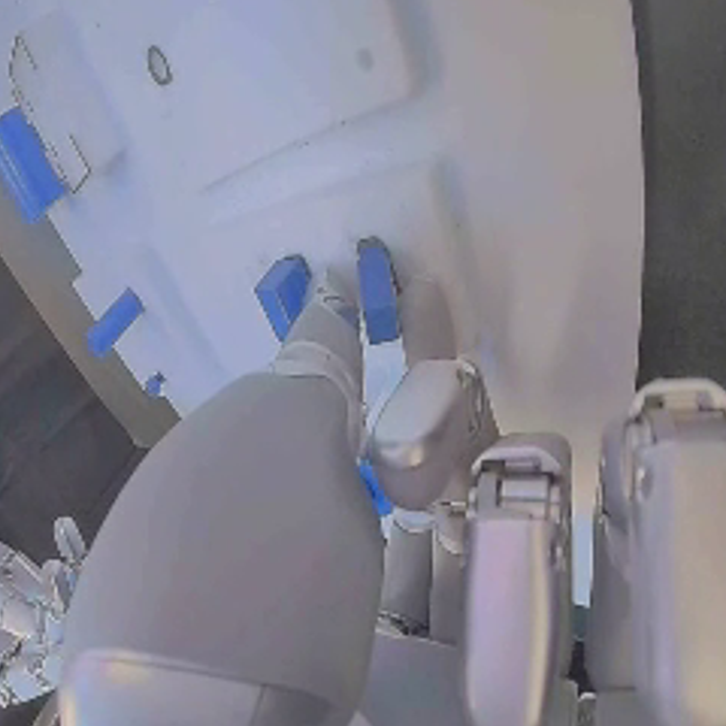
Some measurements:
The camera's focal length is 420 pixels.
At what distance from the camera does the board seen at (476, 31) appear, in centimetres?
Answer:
It's roughly 8.2 cm from the lens.
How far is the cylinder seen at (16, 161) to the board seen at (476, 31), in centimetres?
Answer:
~27.8 cm
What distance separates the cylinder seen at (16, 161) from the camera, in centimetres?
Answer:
It's 19.8 cm away.
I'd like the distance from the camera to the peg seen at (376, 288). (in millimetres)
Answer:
I'd estimate 118 mm.
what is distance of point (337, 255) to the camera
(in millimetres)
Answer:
Roughly 137 mm from the viewpoint.
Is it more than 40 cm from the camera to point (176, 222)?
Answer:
no
